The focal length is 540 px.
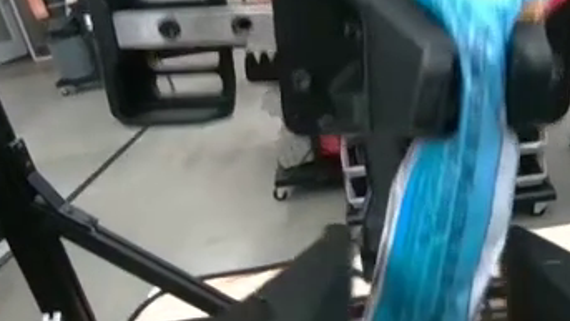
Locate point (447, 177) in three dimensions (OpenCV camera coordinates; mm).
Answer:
(27, 3, 86)

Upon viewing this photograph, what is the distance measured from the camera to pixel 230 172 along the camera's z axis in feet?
11.060

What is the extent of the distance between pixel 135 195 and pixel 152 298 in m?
2.686

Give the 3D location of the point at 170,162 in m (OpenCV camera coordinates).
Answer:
(-0.743, 0.010, 3.776)

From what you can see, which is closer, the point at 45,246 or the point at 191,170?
the point at 45,246

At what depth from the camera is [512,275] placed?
9.2 cm

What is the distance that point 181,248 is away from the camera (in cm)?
263.7

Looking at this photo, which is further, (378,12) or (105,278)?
(105,278)

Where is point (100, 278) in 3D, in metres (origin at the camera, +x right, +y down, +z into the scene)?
(-0.758, 0.496, 2.423)

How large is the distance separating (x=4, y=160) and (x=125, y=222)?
8.503ft

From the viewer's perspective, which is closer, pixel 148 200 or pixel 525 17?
pixel 525 17

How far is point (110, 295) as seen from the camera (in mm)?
2286

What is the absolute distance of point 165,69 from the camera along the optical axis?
0.176 metres

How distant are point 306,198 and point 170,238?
695mm

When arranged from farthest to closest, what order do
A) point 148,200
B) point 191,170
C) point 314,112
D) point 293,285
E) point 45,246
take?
point 191,170 → point 148,200 → point 45,246 → point 314,112 → point 293,285

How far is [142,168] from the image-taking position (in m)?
3.753

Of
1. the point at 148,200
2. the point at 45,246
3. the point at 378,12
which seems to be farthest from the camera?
the point at 148,200

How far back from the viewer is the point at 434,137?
87 millimetres

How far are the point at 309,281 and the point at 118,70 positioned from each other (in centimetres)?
10.9

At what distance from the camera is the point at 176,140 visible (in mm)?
4162

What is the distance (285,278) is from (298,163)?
284.0 cm

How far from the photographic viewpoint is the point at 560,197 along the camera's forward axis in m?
2.244
